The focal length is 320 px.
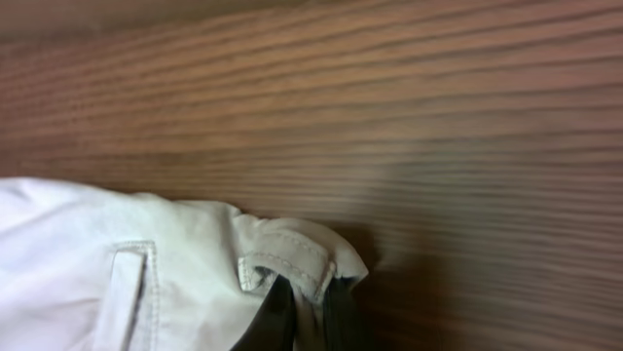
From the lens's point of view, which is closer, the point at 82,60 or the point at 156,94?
the point at 156,94

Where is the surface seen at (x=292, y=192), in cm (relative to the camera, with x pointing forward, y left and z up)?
(13.1, 0.7, -0.8)

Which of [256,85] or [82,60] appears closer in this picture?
[256,85]

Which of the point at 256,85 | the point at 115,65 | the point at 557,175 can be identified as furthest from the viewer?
the point at 115,65

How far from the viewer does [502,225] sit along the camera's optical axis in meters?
0.108

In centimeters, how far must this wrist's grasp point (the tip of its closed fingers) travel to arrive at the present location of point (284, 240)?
1.7

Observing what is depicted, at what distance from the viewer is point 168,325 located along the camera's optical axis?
5.19 inches

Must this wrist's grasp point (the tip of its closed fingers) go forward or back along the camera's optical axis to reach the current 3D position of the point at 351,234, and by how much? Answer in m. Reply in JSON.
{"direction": "forward", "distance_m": 0.026}

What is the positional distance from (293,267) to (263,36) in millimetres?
115

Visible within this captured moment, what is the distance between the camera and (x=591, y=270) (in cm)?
9.9

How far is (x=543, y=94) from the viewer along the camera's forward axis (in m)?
0.115

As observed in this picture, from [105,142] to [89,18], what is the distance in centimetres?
8.3

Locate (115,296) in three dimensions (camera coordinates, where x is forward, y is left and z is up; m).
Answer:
(0.140, 0.086, -0.055)

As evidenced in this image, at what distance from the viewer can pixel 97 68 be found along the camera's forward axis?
180 millimetres

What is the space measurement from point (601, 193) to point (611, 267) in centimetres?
2.3

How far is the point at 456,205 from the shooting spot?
0.114m

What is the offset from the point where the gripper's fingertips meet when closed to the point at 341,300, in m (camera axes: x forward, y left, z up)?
(-0.023, -0.008, 0.006)

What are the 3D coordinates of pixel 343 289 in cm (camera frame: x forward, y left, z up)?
(7.9, -0.9, -2.9)

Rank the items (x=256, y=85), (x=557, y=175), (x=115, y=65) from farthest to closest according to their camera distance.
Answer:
(x=115, y=65) > (x=256, y=85) > (x=557, y=175)

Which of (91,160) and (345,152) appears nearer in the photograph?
(345,152)

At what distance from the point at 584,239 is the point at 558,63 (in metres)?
0.064

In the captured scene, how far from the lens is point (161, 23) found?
0.176 m

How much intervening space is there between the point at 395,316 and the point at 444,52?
105 mm

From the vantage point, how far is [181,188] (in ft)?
0.477

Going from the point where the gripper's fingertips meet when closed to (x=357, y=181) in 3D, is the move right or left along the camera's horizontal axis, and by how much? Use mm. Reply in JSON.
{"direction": "right", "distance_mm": 20}

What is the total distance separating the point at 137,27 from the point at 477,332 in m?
0.219

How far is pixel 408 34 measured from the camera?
13.5 centimetres
